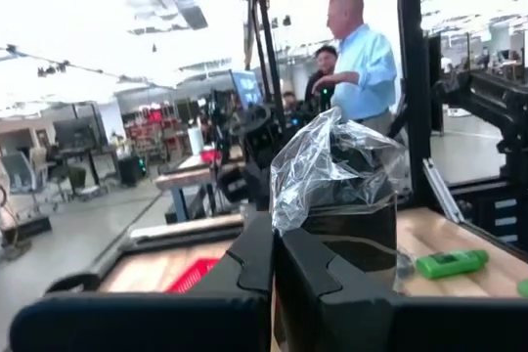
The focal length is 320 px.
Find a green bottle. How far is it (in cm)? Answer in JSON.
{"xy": [439, 265], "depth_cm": 46.7}
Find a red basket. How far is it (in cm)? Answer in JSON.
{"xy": [192, 272], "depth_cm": 53.9}
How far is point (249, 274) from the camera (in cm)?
6.5
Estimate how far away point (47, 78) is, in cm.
463.5
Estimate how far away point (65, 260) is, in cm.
318.0
